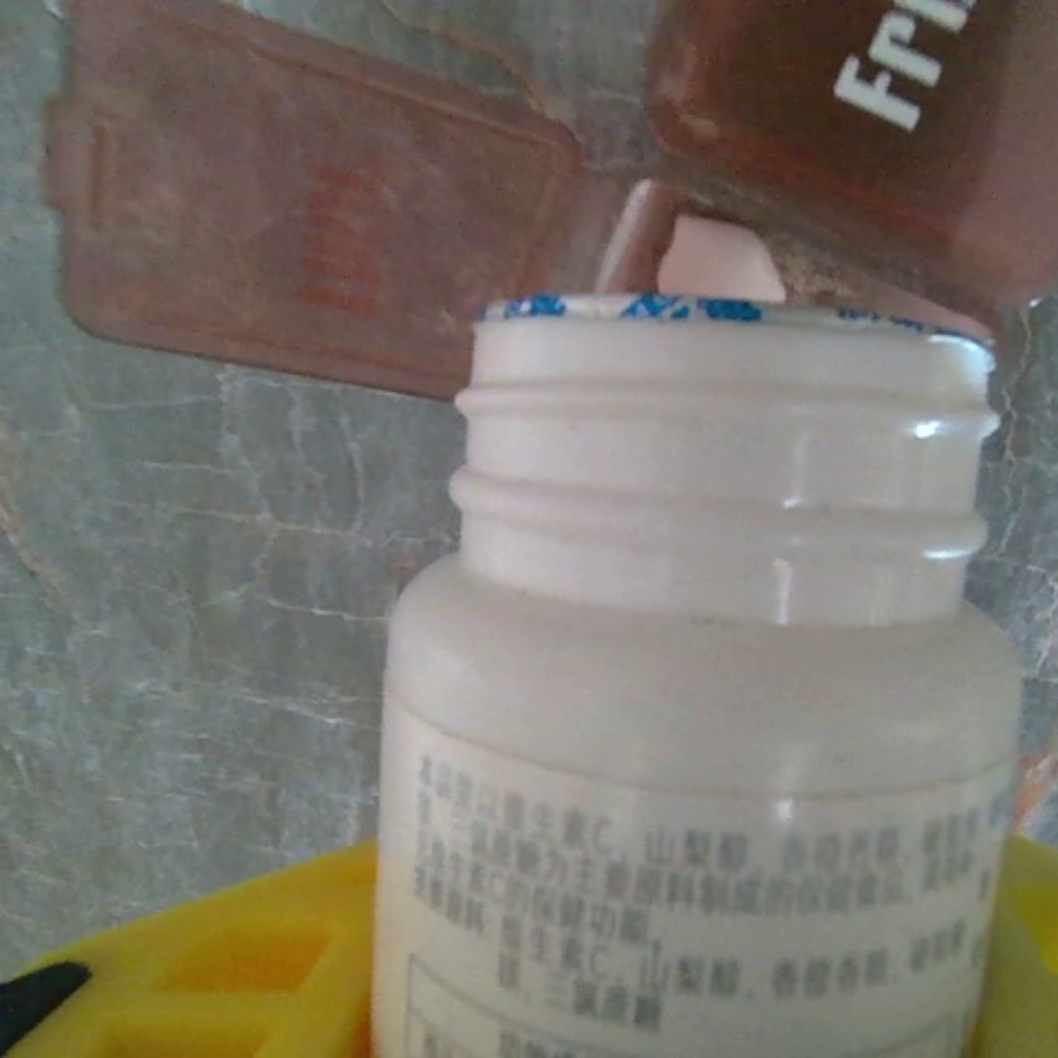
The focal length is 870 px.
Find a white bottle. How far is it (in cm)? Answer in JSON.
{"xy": [695, 728], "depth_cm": 4.8}
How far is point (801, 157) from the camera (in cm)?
7.2
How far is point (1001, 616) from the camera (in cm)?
11.3
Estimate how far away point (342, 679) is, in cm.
13.9
